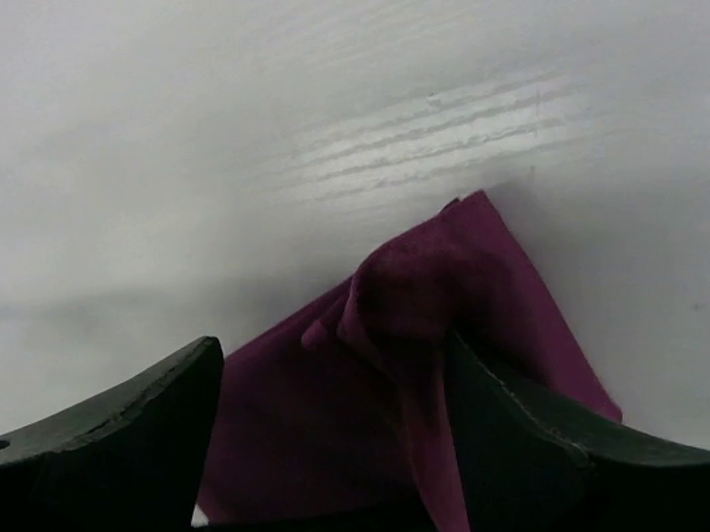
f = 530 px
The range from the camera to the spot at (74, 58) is 20 centimetres.
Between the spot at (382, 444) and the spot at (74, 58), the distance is 18 centimetres.
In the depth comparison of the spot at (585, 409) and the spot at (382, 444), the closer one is the spot at (585, 409).
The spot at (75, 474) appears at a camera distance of 7 centimetres.
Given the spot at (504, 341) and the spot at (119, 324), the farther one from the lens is the spot at (119, 324).
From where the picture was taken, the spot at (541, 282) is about 14 centimetres away.
